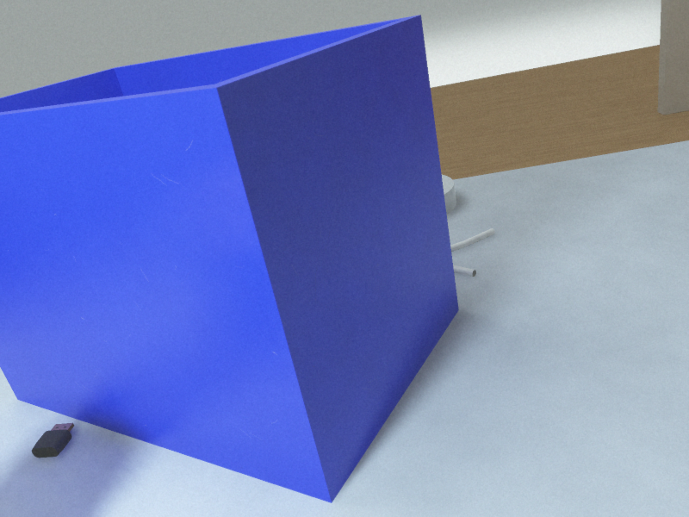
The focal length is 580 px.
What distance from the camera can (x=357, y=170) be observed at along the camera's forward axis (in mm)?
315

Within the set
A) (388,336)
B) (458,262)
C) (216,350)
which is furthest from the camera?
(458,262)

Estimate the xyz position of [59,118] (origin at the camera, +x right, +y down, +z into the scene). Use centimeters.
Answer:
(-13.5, -6.6, 27.7)

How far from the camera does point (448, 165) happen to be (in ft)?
9.19

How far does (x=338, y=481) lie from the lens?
0.32 metres

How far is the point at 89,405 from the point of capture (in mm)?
407

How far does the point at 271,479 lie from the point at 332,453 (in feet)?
0.15

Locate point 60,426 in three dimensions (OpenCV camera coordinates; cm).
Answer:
(-20.0, 11.9, 41.1)

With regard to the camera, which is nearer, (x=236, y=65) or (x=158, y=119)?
(x=158, y=119)

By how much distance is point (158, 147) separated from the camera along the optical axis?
0.829 feet

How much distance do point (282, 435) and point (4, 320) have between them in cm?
23.7

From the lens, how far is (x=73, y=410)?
42.4cm

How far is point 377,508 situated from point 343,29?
0.30 m

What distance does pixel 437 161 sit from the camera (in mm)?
408

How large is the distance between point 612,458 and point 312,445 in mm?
156

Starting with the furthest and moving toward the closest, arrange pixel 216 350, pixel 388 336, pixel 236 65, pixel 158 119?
pixel 236 65
pixel 388 336
pixel 216 350
pixel 158 119

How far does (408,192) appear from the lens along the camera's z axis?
0.37 meters

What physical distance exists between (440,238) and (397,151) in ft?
0.30

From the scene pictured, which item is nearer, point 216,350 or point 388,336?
point 216,350

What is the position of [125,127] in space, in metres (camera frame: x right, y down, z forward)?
(-0.097, -0.058, 0.257)

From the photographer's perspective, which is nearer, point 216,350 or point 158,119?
point 158,119

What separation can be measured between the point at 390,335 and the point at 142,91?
0.32 m

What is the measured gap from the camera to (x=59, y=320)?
0.37 m
